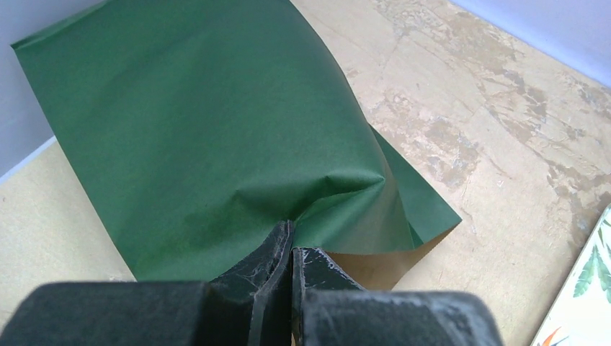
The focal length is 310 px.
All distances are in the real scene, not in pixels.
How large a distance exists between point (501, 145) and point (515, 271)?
0.15 m

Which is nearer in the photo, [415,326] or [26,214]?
[415,326]

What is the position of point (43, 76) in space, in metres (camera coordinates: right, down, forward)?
(-0.242, -0.091, 0.279)

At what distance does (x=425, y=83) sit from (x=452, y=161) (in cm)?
11.5

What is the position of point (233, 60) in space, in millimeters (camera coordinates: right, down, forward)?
(-63, -95, 254)

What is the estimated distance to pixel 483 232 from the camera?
341 millimetres

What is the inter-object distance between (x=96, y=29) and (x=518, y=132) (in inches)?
19.50

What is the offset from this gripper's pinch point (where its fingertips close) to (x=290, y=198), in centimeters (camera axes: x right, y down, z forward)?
(-0.6, -0.9, 5.9)

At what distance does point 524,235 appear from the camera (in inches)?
13.60

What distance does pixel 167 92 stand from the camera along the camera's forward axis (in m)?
0.26

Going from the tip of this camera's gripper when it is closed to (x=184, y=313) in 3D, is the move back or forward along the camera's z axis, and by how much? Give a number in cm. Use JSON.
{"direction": "back", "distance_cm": 11.7}

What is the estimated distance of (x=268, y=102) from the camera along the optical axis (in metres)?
0.23

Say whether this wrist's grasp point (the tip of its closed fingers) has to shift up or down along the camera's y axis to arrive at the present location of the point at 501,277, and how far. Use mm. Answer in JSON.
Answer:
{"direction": "down", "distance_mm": 83}

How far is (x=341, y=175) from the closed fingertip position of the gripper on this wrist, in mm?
64

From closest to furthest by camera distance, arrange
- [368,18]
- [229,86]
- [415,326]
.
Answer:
[415,326], [229,86], [368,18]

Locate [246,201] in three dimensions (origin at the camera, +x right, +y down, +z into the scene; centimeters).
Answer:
(-4.3, 1.7, 21.4)

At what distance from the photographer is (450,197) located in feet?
1.16

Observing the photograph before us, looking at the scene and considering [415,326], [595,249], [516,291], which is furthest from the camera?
[595,249]

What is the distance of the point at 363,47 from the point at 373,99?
8.7cm

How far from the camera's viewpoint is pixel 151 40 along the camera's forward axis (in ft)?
0.92

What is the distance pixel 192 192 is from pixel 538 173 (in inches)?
15.77

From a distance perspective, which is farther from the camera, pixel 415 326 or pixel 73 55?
pixel 73 55

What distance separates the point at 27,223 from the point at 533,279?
51.0cm

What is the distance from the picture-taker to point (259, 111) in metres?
0.23

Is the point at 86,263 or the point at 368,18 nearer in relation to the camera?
the point at 86,263

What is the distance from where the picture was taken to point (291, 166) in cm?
21.1

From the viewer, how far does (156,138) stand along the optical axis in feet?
0.82
